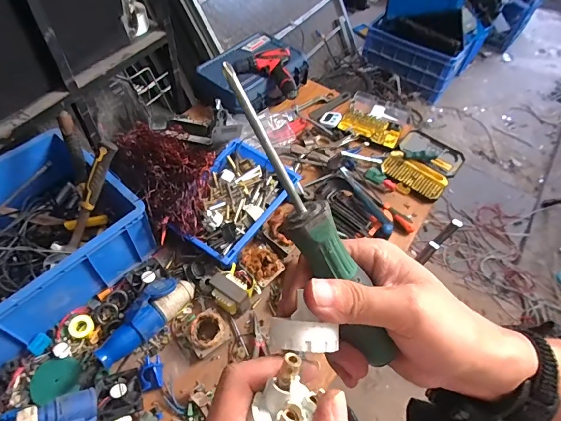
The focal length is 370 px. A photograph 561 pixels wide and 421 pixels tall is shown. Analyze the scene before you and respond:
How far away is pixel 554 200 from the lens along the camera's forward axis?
2.19m

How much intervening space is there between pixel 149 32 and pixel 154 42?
0.06m

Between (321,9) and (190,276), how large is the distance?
2341mm

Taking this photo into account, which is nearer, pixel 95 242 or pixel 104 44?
pixel 95 242

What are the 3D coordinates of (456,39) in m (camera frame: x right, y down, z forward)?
(1.087, -1.066, 2.381)

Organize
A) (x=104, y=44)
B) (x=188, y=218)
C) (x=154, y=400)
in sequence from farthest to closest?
(x=104, y=44) > (x=188, y=218) > (x=154, y=400)

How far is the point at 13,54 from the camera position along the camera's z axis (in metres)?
0.83

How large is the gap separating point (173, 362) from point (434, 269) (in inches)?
54.85

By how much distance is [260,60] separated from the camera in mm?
1182

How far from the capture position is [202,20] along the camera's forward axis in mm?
1846

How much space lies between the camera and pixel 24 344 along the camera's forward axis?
715 millimetres

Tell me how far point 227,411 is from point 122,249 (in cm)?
71.9

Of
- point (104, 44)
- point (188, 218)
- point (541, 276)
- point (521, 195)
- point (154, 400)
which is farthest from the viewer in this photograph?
point (521, 195)

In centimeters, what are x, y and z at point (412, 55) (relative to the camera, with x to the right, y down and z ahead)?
(86.1, -101.5, 250.1)

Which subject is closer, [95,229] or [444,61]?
[95,229]

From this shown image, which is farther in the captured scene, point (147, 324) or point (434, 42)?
point (434, 42)

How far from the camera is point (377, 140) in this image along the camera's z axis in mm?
1214

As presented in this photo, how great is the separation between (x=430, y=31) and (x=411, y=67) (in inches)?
10.04

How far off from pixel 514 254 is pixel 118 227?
1.93 metres

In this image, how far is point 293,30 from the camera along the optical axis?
239.6 cm

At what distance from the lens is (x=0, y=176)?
83.0cm

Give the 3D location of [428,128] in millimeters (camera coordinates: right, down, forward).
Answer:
(1002, -557, 2598)

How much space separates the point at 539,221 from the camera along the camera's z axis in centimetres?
206.4
